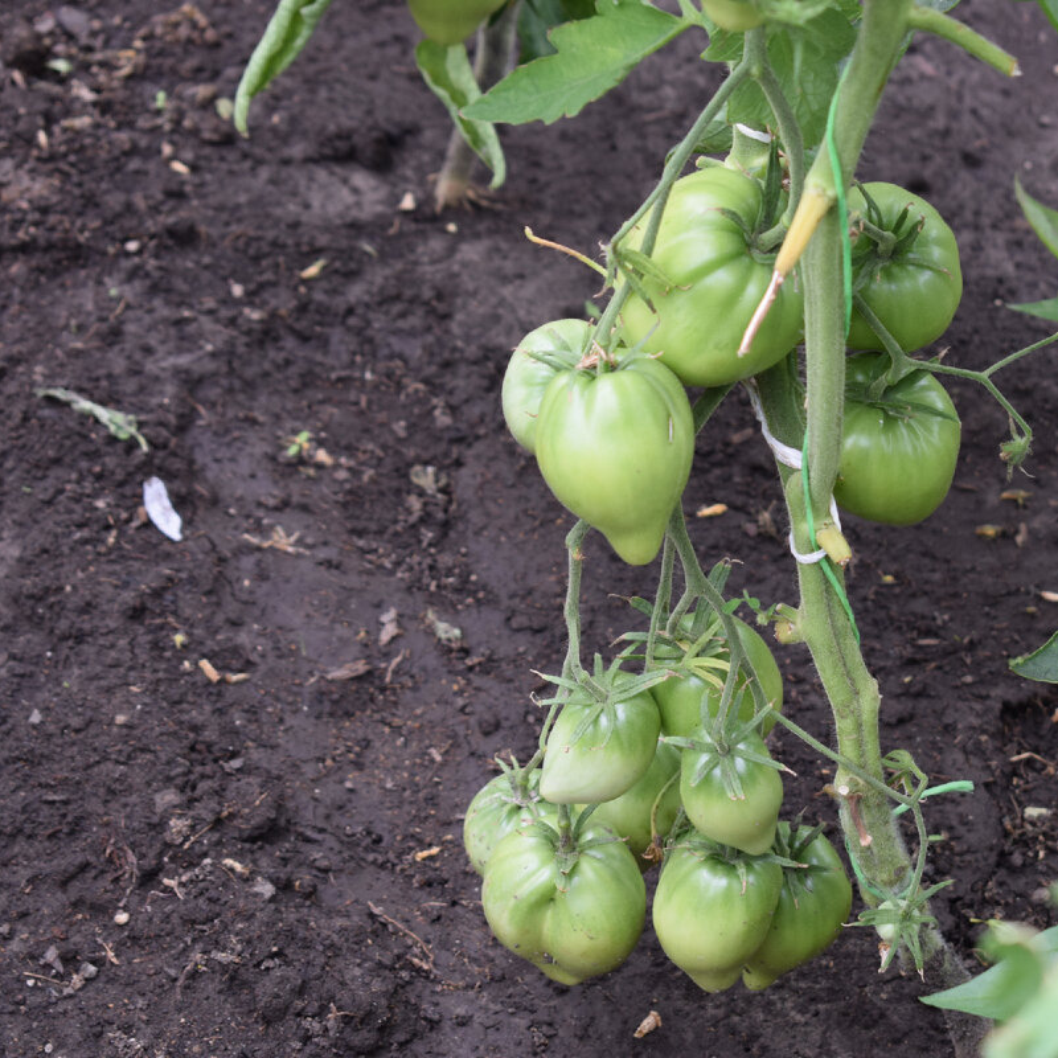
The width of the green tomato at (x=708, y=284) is 0.076 metres.
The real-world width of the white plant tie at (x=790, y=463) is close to 0.006 metres.
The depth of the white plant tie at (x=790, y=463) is 0.635 metres.
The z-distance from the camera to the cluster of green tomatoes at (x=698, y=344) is 0.575 metres.
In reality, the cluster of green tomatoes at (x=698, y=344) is 0.166 metres wide.
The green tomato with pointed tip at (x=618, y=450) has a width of 0.052 metres.
